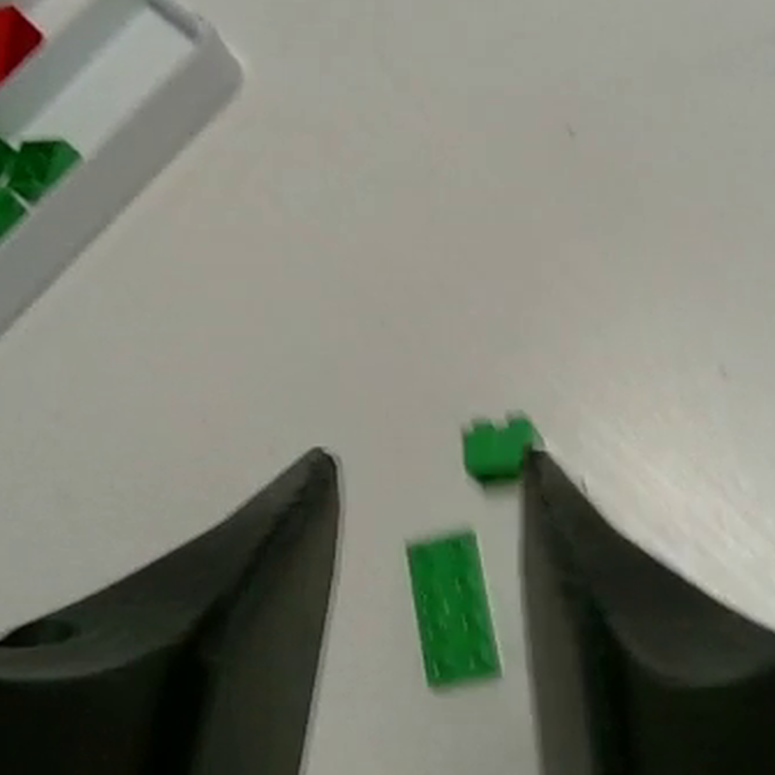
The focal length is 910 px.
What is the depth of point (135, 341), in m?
0.503
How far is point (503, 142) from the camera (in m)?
0.485
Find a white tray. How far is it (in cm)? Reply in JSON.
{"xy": [130, 70], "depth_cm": 57.0}
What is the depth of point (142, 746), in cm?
6.0
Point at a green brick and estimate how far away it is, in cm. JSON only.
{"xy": [454, 618], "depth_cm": 39.8}
